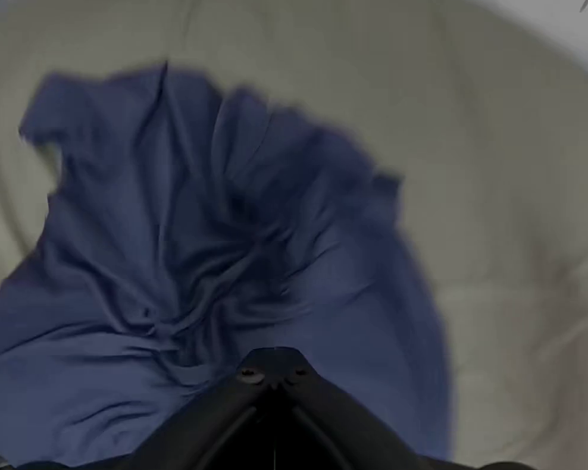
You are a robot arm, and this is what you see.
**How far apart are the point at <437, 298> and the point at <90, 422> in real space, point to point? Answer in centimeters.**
30.6 cm

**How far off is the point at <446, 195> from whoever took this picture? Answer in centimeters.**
33.7 cm

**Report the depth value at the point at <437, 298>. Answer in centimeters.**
29.0 cm

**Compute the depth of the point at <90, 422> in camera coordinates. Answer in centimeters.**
20.0 cm

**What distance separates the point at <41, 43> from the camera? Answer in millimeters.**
298 mm

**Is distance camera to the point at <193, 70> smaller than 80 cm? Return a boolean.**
true

